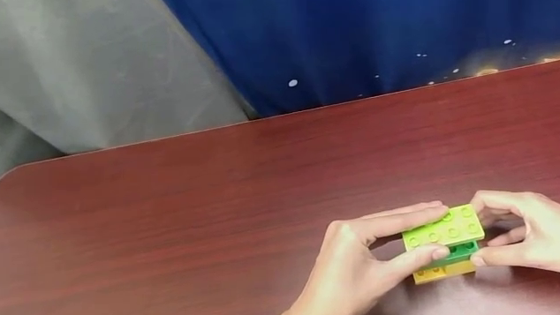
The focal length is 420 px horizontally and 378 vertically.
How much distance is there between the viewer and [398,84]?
0.55 meters

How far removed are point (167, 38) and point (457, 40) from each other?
12.96 inches

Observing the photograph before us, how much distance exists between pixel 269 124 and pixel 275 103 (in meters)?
0.04

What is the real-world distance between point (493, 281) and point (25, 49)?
555mm

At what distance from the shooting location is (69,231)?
0.58 m

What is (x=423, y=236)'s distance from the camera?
318mm

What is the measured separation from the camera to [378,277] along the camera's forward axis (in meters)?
0.30

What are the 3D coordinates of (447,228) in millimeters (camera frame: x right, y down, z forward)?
(132, 63, 313)

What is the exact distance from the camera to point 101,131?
0.63 m

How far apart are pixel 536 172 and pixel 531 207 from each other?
0.468 feet

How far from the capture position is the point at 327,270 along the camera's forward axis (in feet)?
1.01

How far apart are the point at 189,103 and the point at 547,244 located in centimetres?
44.1

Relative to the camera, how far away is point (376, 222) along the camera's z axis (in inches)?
12.18

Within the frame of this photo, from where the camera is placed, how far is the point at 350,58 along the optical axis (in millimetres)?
505

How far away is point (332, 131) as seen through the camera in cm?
55.3

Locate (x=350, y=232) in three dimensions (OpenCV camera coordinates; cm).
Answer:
(5.2, 6.1, 30.7)

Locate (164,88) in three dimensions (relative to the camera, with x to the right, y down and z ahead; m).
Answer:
(-0.131, -0.090, 0.529)

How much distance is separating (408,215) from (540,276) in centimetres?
18.3
